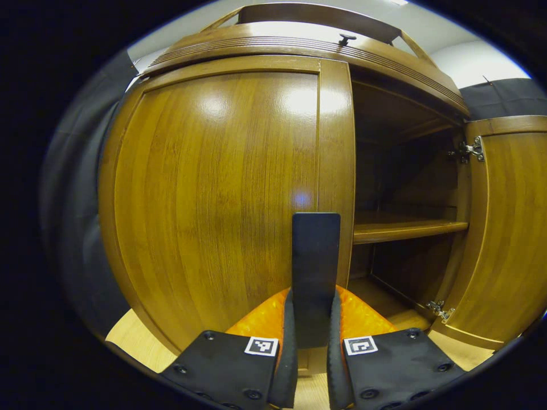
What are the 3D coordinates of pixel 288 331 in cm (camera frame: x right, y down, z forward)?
(0.3, 7.6, 7.5)

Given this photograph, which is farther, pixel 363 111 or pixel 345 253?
pixel 363 111

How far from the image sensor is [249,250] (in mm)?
155

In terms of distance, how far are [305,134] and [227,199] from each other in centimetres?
9.5

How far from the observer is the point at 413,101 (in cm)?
17.4

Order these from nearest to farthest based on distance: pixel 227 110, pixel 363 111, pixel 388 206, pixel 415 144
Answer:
pixel 227 110 → pixel 363 111 → pixel 415 144 → pixel 388 206

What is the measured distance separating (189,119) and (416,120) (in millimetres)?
373

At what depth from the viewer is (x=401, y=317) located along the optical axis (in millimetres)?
241

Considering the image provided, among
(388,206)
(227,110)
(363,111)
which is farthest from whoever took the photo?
(388,206)

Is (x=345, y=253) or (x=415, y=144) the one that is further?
(x=415, y=144)

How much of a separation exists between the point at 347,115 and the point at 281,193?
0.109 m

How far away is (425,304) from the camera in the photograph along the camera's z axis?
0.766 ft

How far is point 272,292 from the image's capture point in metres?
0.158

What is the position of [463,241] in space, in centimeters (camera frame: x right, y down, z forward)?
(34.2, 7.8, 18.8)

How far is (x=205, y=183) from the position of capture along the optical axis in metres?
0.150

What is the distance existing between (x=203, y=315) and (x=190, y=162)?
176 millimetres

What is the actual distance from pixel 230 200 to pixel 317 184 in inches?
3.01

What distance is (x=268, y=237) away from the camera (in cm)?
15.6

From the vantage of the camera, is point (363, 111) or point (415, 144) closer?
point (363, 111)

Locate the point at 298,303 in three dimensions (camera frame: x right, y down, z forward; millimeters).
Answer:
(14, 79, 110)

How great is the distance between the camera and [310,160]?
15.4 centimetres

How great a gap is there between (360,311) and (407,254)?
1.285ft

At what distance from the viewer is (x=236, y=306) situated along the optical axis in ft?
0.511
